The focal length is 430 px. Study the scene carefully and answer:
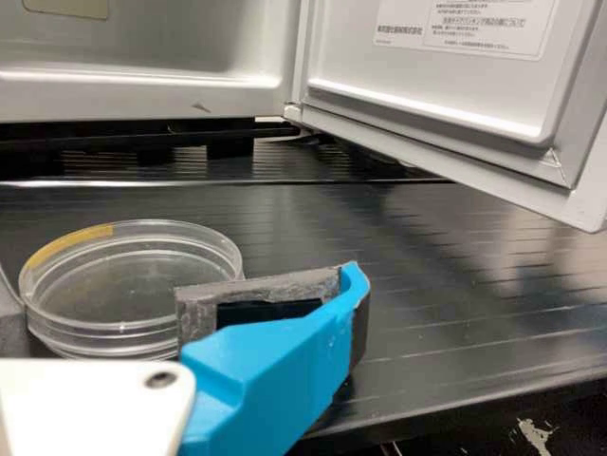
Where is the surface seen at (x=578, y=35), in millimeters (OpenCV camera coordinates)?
(150, -102, 230)

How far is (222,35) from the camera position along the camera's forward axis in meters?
0.581

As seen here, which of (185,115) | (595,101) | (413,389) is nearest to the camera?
(413,389)

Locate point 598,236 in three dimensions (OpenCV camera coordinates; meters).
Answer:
(0.246, 0.009, 0.353)

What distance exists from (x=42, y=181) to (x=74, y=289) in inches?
7.24

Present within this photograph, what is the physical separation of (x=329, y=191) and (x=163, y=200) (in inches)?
5.77

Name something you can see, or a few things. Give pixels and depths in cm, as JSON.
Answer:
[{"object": "dish", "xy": [123, 282], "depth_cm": 21.1}]

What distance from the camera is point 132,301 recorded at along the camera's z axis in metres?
0.199

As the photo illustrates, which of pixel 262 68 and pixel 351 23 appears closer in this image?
pixel 351 23

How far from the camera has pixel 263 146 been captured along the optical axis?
54.1 centimetres

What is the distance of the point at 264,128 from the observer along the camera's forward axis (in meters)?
0.511

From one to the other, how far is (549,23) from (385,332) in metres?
0.198

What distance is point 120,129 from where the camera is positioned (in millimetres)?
398

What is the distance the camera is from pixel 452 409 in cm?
16.4

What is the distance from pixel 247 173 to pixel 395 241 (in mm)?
180

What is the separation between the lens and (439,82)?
1.037ft

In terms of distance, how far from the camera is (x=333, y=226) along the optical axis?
315 mm

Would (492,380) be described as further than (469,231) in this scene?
No
